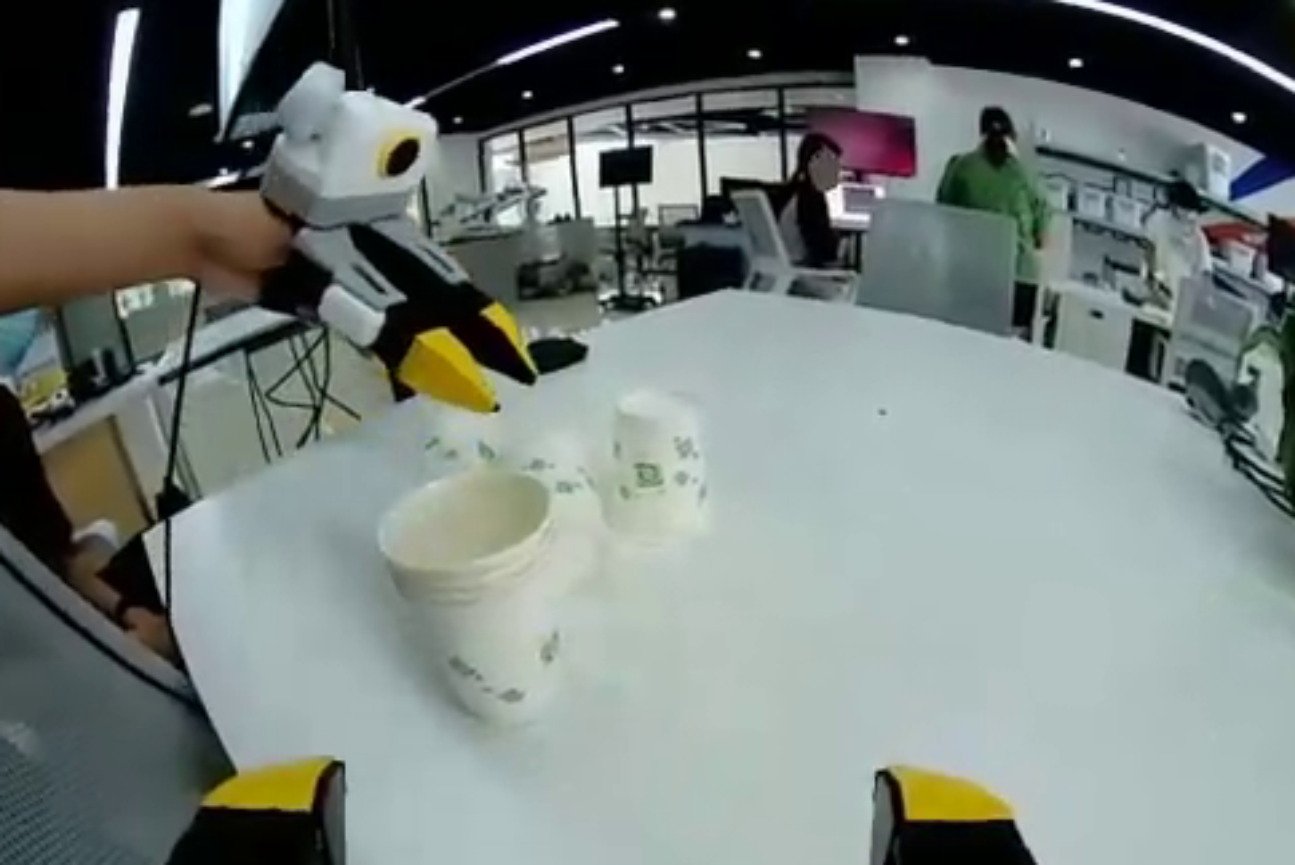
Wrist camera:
Give me the range from the camera to the white paper cup @ (x=469, y=542). Give it in cm. Just the number.
24.7

From end to end, how long is the white paper cup @ (x=469, y=542), in cm? Just the number.
11.2

